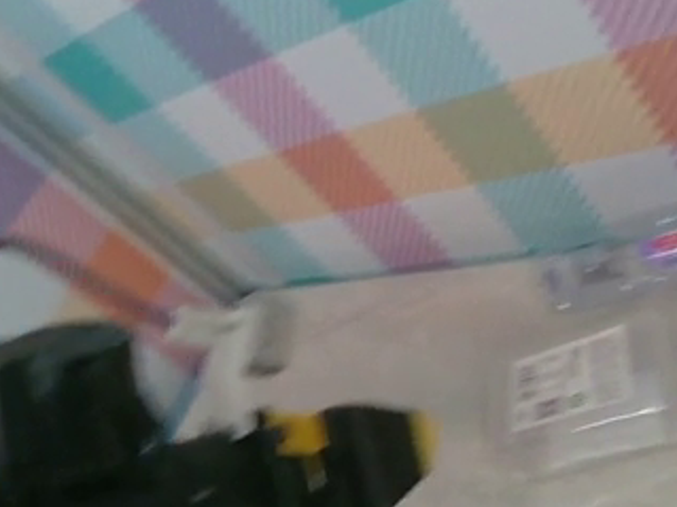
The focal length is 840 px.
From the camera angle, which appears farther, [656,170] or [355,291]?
[355,291]

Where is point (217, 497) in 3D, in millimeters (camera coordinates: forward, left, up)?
(420, 60, -123)

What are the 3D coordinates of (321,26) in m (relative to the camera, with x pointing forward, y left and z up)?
(0.630, 0.011, 0.167)

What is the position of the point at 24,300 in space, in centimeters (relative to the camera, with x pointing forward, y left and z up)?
(88.8, 32.1, -4.9)

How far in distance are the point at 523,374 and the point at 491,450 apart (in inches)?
3.06

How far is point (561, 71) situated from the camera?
565 mm

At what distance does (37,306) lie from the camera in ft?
2.929

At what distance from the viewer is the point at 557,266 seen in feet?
2.116

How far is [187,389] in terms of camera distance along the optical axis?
1.004m

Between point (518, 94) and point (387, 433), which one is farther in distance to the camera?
point (518, 94)

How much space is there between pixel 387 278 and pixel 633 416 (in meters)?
0.343

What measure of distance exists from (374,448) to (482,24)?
0.985ft

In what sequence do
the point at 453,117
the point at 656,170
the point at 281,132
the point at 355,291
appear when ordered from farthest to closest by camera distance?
the point at 355,291
the point at 281,132
the point at 453,117
the point at 656,170

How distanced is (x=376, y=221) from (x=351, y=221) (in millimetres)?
31

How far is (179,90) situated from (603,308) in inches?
16.52

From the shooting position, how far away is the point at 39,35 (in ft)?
2.600

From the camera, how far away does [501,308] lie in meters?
0.699

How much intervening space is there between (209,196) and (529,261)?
0.363m

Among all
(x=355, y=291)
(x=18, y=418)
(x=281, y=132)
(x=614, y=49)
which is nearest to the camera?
(x=18, y=418)

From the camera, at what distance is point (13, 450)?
37.2 cm

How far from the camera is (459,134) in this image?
0.661 metres

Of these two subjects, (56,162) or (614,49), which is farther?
(56,162)

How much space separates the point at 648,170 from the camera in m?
0.602
